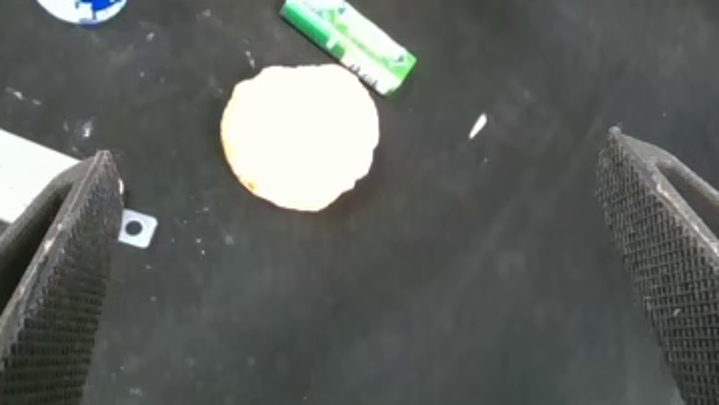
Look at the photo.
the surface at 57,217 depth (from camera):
9.6 centimetres
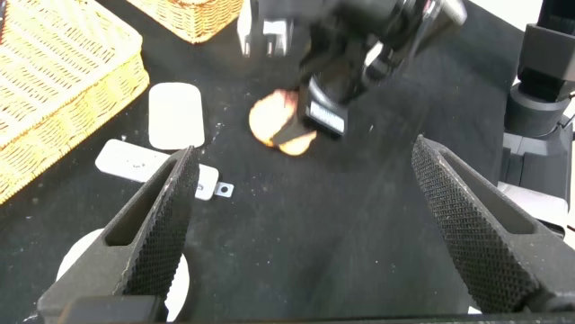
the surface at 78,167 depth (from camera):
30.9 centimetres
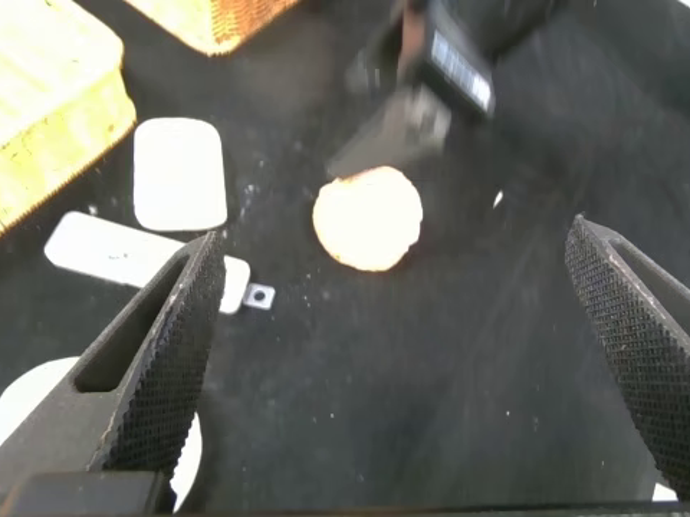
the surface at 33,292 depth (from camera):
29.7 centimetres
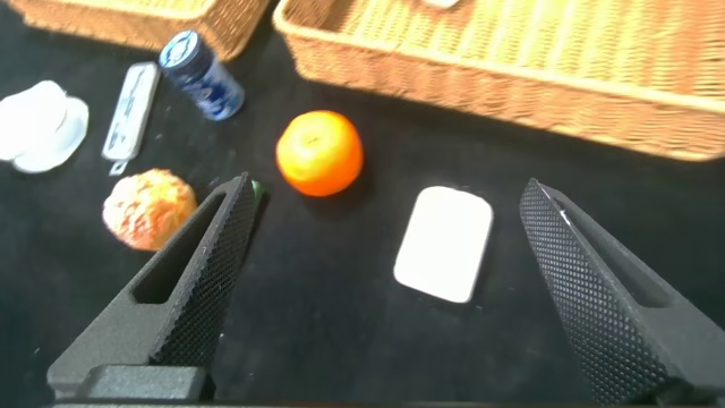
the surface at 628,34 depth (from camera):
33.8 centimetres
